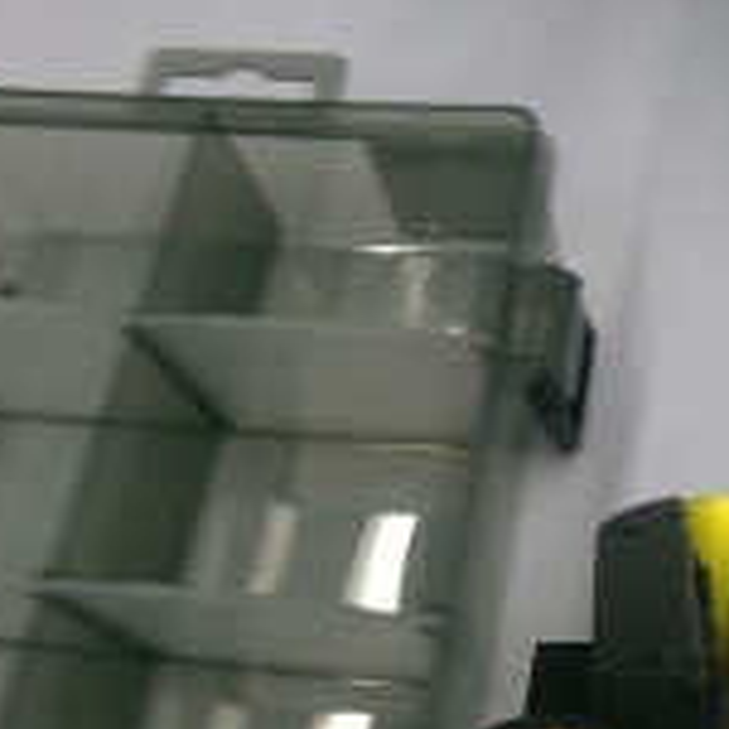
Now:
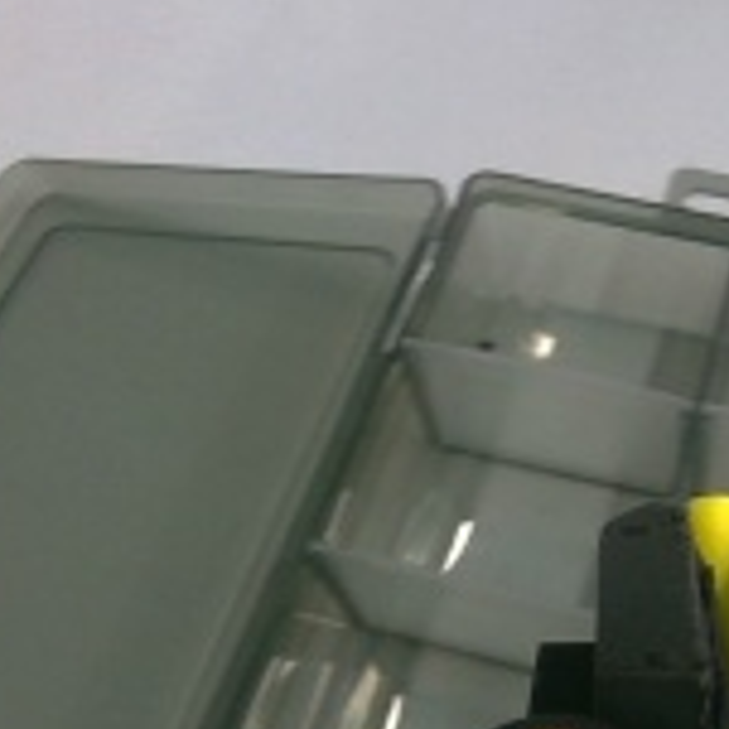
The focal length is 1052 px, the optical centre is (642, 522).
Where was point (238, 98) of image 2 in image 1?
out of view
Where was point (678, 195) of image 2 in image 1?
[154, 81]
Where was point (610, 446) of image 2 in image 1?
[99, 382]
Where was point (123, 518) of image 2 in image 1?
out of view
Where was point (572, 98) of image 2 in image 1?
out of view
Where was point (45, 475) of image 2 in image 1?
out of view
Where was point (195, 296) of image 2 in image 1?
out of view
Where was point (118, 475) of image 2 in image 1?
out of view
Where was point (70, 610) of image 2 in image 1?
out of view
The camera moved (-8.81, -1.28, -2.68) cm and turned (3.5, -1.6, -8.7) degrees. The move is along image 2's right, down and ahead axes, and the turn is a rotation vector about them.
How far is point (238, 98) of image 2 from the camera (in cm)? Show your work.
Same point in image 1: out of view, so can't triangulate
Depth by eye ≈ 31.3 cm
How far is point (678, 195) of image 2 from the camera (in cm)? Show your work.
Same point in image 1: (154, 81)
Lens distortion: small
With the camera's turn undone = (154, 81) rotated by (-3.5, 1.6, 8.7) degrees = (265, 96)
Shift in x = 265 − 678 = -413 px
Pixels from centre = 265 − 642 = -377 px
Depth = (focal length × move right − pixels from centre × move ahead) / shift = (1052 × (-8.81) − (-377) × (-2.68)) / (-413) = (-9268.12 − 1010.36) / (-413) = -10278.48 / (-413) = 24.9 cm
